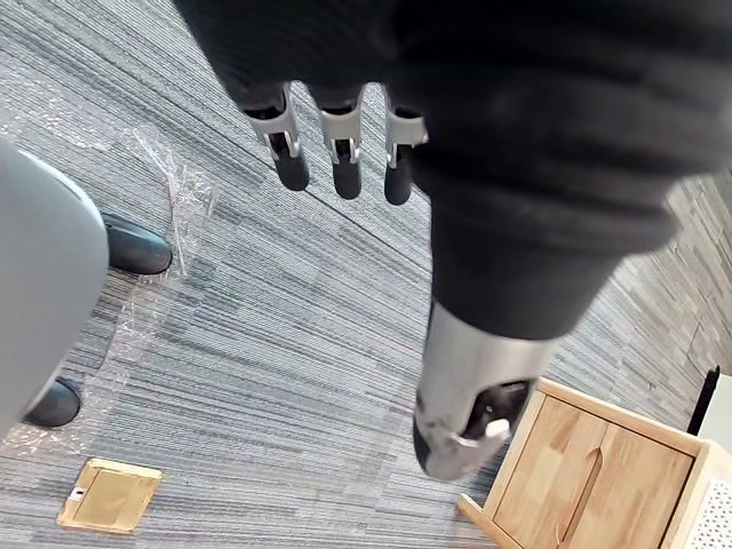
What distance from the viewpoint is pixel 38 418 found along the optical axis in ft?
1.55

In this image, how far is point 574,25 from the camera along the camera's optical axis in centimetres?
4.1

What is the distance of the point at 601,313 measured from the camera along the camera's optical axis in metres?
1.15

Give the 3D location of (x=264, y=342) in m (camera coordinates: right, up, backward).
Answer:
(-0.202, -0.108, -0.634)

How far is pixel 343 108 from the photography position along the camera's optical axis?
0.443 feet

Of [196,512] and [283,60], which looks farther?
[196,512]

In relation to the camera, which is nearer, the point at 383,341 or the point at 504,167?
the point at 504,167

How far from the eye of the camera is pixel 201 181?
555 millimetres

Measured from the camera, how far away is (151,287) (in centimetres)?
54.1

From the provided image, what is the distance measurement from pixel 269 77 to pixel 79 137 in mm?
576

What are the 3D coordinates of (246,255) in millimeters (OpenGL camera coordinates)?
(-224, 49, -603)

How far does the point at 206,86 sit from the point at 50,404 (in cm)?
51.3

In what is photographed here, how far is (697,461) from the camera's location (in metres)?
0.64

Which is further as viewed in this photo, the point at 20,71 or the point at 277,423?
the point at 277,423

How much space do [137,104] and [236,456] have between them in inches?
23.37

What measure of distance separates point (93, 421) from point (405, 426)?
1.915ft

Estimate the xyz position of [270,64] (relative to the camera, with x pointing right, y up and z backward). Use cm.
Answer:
(-2.2, 4.6, -7.2)

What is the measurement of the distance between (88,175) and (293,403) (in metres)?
0.49

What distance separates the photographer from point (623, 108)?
0.142 feet

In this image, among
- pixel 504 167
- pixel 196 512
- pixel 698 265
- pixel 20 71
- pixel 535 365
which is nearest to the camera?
pixel 504 167

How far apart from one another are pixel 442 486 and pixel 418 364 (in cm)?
33.7

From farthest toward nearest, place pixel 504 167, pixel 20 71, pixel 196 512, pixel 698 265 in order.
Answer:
pixel 698 265 > pixel 196 512 > pixel 20 71 > pixel 504 167

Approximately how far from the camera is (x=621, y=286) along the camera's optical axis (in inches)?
47.09
